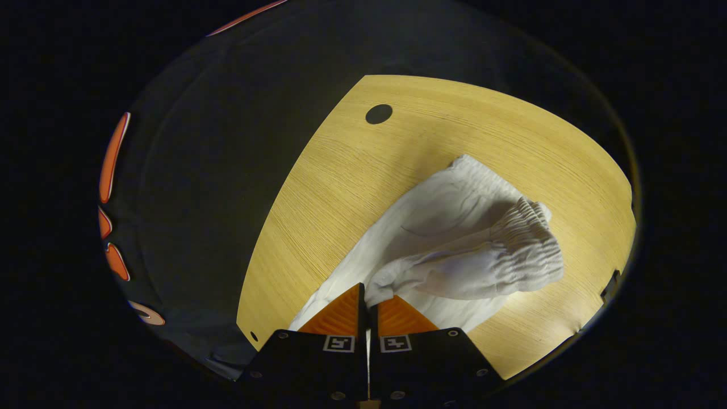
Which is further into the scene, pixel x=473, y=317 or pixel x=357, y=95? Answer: Pixel x=357, y=95
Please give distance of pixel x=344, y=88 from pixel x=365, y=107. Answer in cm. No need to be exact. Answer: 13 cm
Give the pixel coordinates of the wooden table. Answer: x=341, y=187
